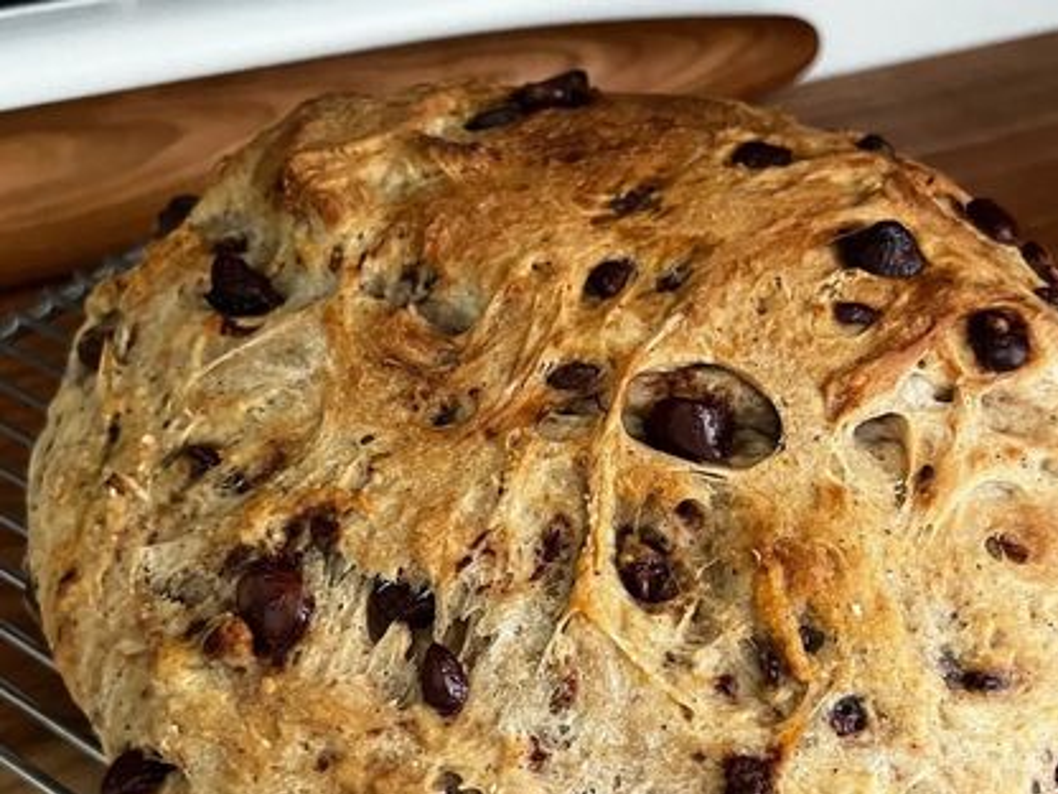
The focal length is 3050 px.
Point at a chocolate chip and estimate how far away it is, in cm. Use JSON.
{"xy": [273, 604], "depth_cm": 54.9}
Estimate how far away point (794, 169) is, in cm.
60.1
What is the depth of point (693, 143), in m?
0.612
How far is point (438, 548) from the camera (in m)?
0.548
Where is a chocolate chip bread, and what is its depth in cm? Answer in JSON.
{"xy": [611, 563], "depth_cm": 54.2}
